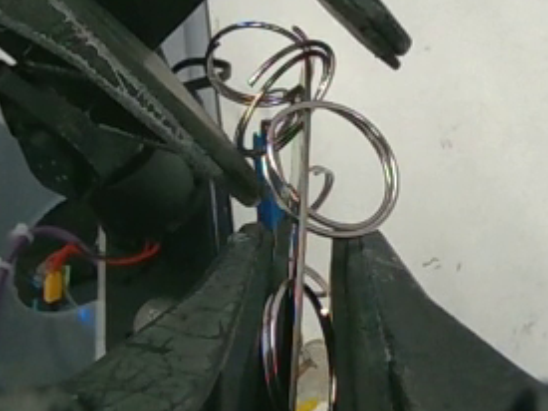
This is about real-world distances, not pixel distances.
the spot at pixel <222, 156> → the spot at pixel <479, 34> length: 440 millimetres.
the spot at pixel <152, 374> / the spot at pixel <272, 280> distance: 51 millimetres.
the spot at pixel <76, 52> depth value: 166 millimetres.
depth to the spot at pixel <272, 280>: 134 millimetres.
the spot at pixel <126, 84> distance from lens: 165 millimetres.
